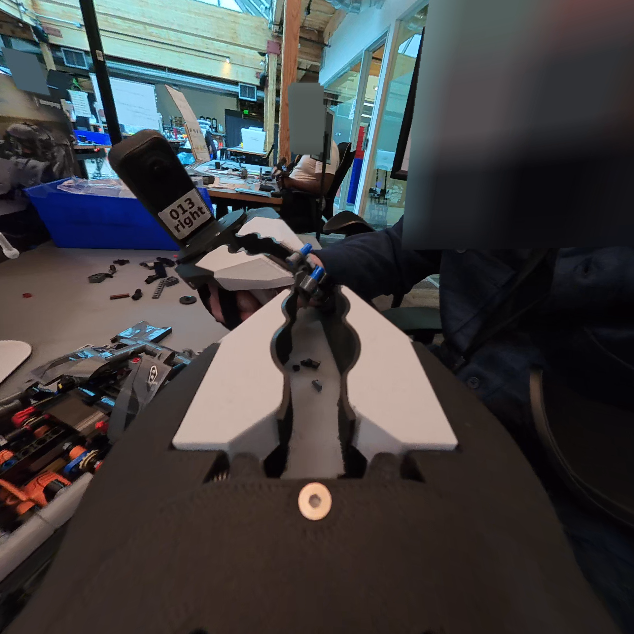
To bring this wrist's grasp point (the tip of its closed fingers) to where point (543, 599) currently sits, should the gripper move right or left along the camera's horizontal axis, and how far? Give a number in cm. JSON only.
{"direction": "right", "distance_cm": 3.3}

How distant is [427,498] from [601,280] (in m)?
0.284

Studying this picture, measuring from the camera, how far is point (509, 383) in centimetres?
30.1

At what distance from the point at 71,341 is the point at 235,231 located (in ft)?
0.808

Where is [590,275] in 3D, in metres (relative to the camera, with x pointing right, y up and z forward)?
(0.234, 0.036, 0.228)

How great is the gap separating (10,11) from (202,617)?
8.547 metres

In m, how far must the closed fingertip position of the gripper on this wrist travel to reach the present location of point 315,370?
0.180

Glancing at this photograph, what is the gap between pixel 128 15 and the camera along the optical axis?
498.4cm

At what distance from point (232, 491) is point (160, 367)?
0.481 ft

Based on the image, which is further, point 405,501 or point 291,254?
point 291,254

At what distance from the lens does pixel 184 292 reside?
1.402 ft

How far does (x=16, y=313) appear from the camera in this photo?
1.079ft

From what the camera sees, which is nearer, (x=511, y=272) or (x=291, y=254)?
(x=291, y=254)

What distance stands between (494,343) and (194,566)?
366mm

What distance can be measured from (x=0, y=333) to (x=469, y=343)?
21.63 inches

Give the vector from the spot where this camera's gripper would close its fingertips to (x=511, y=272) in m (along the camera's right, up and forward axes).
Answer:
(0.215, 0.034, 0.143)

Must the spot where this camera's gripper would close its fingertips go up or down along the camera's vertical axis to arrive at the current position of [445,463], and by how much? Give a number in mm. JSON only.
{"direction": "down", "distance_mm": 48}

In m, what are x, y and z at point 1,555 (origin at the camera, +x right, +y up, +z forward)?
(-0.138, -0.104, 0.116)

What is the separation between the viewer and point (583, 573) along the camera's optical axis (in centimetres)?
24.8

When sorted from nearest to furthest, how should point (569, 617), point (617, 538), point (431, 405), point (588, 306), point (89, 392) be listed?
point (569, 617), point (431, 405), point (89, 392), point (588, 306), point (617, 538)

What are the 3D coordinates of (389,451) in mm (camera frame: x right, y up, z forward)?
(17, -32, 63)

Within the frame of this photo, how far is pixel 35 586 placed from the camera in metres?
0.130

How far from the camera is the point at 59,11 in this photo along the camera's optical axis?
4.659m

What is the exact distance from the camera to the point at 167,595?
39mm

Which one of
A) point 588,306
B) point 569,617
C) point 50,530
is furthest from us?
point 588,306

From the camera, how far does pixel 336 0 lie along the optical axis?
11.054 feet
